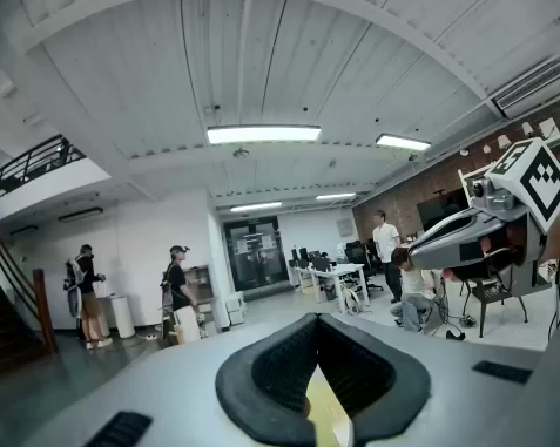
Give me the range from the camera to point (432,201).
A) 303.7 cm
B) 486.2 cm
A) 303.7 cm
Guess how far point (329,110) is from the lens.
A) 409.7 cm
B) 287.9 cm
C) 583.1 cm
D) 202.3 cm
D) 202.3 cm
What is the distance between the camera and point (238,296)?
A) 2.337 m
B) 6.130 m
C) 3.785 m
C) 3.785 m
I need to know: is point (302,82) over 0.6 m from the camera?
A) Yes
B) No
A) Yes
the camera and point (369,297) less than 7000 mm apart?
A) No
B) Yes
B) Yes
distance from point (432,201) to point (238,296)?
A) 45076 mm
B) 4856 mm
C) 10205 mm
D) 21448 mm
B) 4856 mm
